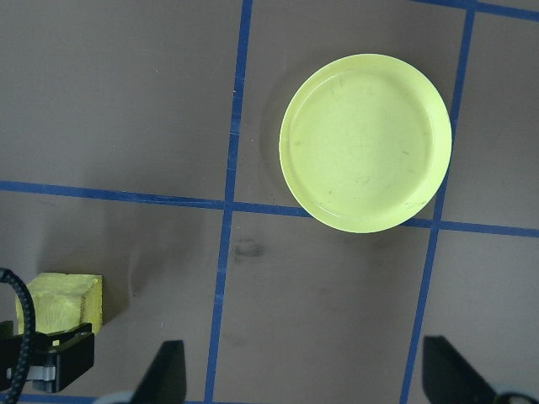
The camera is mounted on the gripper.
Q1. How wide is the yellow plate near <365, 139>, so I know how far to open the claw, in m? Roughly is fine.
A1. 0.18 metres

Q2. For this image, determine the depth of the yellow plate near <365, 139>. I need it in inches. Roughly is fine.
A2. 17 inches

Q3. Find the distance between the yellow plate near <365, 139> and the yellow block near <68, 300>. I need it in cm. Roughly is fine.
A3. 34 centimetres

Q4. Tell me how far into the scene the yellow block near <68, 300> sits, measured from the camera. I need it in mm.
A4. 360 millimetres

